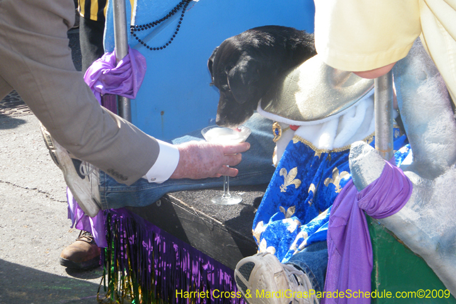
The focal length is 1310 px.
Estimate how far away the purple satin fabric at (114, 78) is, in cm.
325.6
